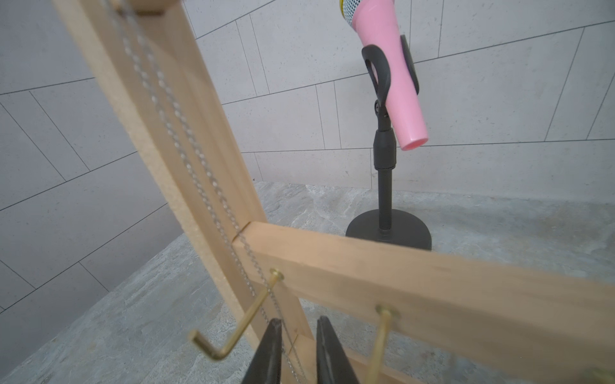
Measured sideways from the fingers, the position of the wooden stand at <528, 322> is 4.8 cm right.
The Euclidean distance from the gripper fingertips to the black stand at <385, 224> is 24.3 cm.
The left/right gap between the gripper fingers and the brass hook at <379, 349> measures 2.1 cm right.
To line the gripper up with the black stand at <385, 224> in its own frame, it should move 12.1 cm right and 7.3 cm down.
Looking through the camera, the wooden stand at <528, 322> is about 4.5 cm away.
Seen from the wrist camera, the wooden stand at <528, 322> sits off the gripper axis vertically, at 4.7 cm up.
